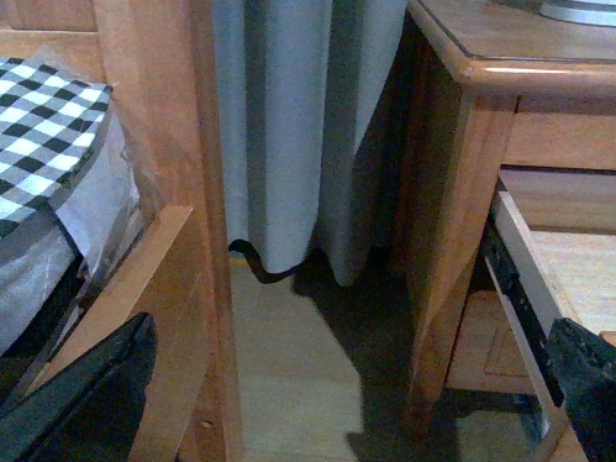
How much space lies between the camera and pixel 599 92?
387 millimetres

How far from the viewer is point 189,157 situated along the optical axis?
0.349 meters

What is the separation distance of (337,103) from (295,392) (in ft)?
1.470

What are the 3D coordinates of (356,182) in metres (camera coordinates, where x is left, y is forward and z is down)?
(-0.080, 0.822, -0.081)

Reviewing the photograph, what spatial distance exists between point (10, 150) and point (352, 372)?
23.45 inches

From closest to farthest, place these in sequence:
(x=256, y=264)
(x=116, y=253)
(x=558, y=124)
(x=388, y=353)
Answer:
(x=116, y=253)
(x=558, y=124)
(x=388, y=353)
(x=256, y=264)

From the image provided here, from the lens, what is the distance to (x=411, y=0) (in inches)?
25.82

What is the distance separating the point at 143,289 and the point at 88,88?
0.133 m

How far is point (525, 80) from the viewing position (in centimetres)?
38.1

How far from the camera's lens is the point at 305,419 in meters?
0.676

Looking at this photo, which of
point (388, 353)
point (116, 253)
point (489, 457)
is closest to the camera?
point (116, 253)

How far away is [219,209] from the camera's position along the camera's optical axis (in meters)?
0.423

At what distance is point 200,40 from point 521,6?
1.486 feet

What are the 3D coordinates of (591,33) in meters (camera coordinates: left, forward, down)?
(-0.281, 0.485, -0.195)

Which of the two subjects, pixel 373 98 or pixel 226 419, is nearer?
pixel 226 419

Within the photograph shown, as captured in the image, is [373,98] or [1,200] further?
[373,98]

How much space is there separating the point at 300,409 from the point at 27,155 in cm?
54.2

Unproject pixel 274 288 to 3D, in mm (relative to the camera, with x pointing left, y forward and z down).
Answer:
(61, 903, 105)

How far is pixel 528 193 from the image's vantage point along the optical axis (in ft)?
1.458

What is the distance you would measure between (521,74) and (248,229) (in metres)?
0.636

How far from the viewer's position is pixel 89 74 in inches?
12.75

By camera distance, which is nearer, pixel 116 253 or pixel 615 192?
pixel 116 253

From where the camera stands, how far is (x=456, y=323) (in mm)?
533
